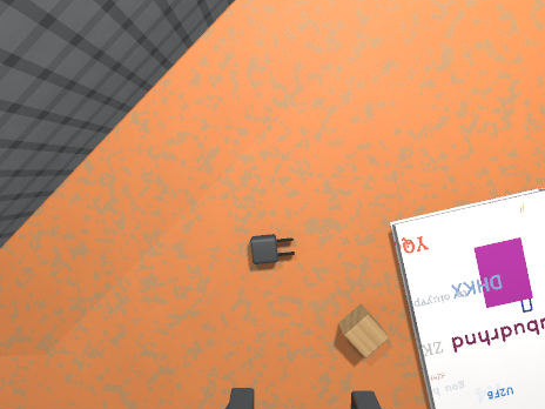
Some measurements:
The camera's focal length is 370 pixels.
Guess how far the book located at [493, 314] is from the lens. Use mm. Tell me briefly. 332 mm.
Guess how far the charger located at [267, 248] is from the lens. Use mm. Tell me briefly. 324 mm.
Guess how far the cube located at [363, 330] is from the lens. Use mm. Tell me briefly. 320 mm.
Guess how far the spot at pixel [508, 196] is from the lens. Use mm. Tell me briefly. 336 mm.
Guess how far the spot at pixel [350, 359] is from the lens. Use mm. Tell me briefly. 351 mm.
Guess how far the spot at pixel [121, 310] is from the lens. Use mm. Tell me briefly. 347 mm.
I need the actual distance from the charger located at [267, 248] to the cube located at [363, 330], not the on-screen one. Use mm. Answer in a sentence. It comes to 108 mm.
